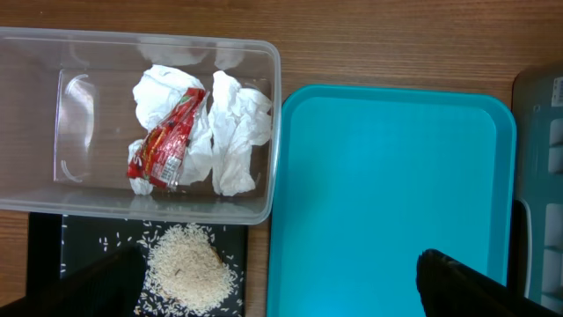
How far must I push the gripper forward so the fingertips line up with the teal tray seen at (393, 184)?
Options: 73.3 centimeters | 25.4 centimeters | 43.2 centimeters | 124.4 centimeters
Answer:
25.4 centimeters
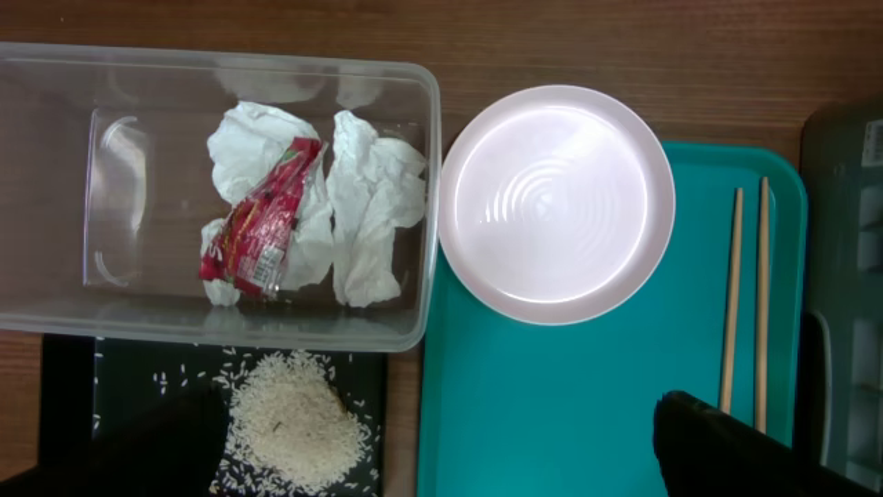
How far must I push the gripper forward so the fingertips line up with the teal tray seen at (541, 394)?
Options: 46.3 centimeters | 10.1 centimeters | 21.7 centimeters | 4.7 centimeters
Answer:
21.7 centimeters
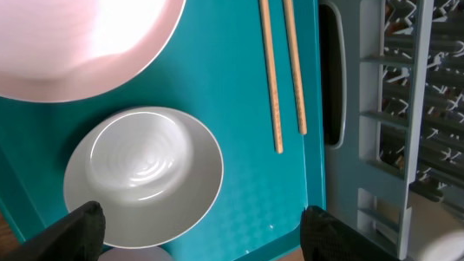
How far must I push the gripper forward so the fingertips line up with the teal tray seen at (204, 80)?
Options: 7.1 centimeters | 17.3 centimeters | 11.1 centimeters
Answer:
17.3 centimeters
